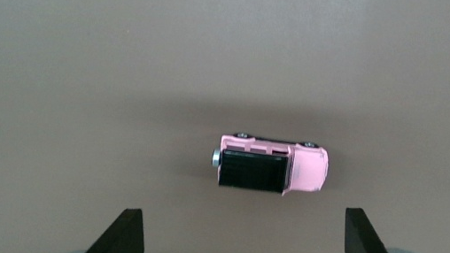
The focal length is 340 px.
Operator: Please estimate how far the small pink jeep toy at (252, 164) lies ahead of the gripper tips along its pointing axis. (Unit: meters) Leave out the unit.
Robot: 0.198
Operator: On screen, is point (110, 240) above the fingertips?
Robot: no
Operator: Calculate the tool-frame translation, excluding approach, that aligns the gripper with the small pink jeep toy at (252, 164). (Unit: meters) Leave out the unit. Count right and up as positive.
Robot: [-0.005, -0.040]
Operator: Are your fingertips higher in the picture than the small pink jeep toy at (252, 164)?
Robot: no
